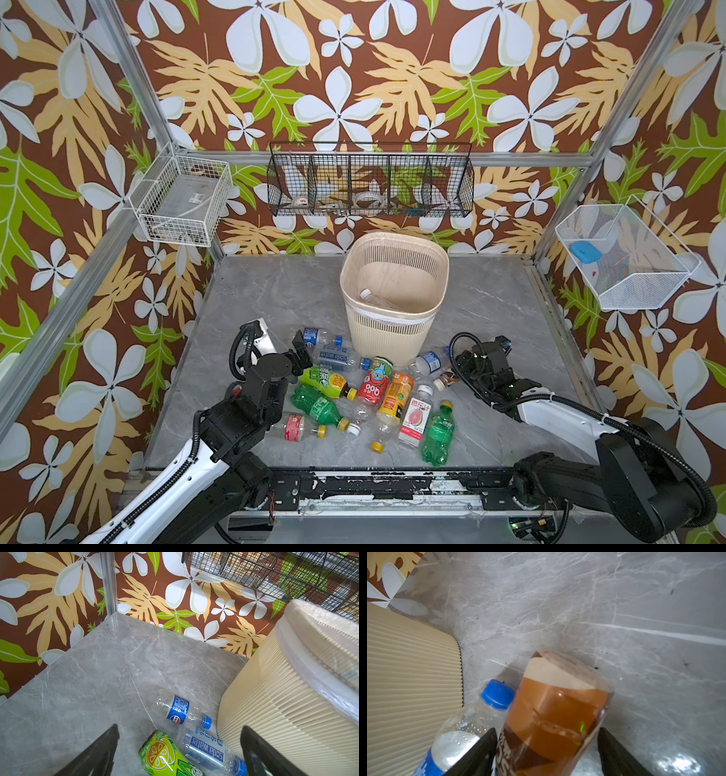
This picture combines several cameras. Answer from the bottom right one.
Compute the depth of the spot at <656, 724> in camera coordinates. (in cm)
around 9.4 centimetres
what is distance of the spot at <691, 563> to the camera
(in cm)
around 9.9 centimetres
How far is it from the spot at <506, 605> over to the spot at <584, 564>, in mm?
around 105 millimetres
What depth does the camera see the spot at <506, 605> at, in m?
around 0.172 metres
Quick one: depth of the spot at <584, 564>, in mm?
around 134 millimetres
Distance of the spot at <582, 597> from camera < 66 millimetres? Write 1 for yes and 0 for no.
0
